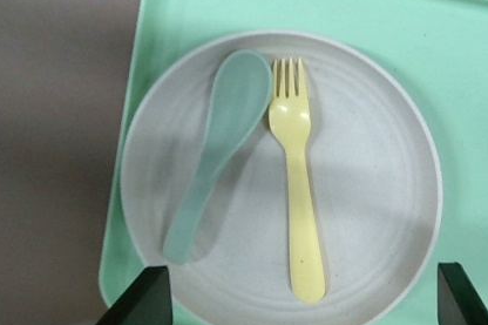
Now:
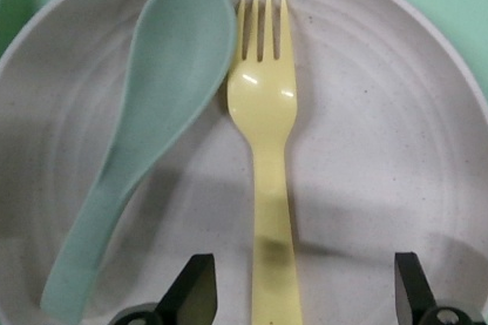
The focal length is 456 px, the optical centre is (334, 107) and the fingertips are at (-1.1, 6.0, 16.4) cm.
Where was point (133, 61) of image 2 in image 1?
[213, 101]
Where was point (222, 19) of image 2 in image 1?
[264, 75]
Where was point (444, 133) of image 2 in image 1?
[403, 136]
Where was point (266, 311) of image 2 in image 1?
[298, 253]
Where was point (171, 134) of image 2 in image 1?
[237, 143]
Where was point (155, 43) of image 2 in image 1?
[225, 91]
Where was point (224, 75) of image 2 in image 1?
[266, 107]
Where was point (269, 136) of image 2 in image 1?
[294, 142]
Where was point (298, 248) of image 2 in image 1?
[317, 213]
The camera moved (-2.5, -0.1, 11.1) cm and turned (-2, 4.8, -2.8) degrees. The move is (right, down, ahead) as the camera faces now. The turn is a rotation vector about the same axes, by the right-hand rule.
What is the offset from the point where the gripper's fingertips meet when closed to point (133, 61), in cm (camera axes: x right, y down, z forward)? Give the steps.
Same point in image 1: (213, 101)
Lens distortion: small
With the camera's turn undone = (213, 101) rotated by (2, -4.8, 2.8) degrees = (172, 78)
Parallax in x = 172 - 133 = 39 px
Pixels from centre = 172 - 334 = -162 px
Depth = (focal length × move right - pixels from centre × move ahead) / parallax = (456 × (-2.5) - (-162) × 11.1) / 39 = (-1140 - (-1798.2)) / 39 = 658.2 / 39 = 16.9 cm
Right of the camera = (x - centre x) × depth / focal length = (133 - 334) × 16.9 / 456 = -7.4 cm
Down from the camera = (y - centre y) × depth / focal length = (61 - 107) × 16.9 / 456 = -1.7 cm
From the fingertips = (right, down, depth) - fingertips = (-7.4, -1.7, 16.9) - (-1.1, 6.0, 16.4) = (-6.3, -7.7, 0.5) cm
Would closing now pinch that exact spot? no
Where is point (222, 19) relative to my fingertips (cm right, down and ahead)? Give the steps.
Same point in image 1: (264, 75)
Lens distortion: small
With the camera's turn undone = (264, 75) rotated by (2, -4.8, 2.8) degrees = (226, 54)
Parallax in y = 54 - 19 = 35 px
Pixels from centre = 54 - 107 = -53 px
Depth = (focal length × move down - pixels from centre × move ahead) / parallax = (456 × (-0.1) - (-53) × 11.1) / 35 = (-45.6 - (-588.3)) / 35 = 542.7 / 35 = 15.5 cm
Right of the camera = (x - centre x) × depth / focal length = (222 - 334) × 15.5 / 456 = -3.8 cm
Down from the camera = (y - centre y) × depth / focal length = (19 - 107) × 15.5 / 456 = -3.0 cm
From the fingertips = (right, down, depth) - fingertips = (-3.8, -3.0, 15.5) - (-1.1, 6.0, 16.4) = (-2.7, -9.0, -0.9) cm
Would closing now pinch that exact spot? no
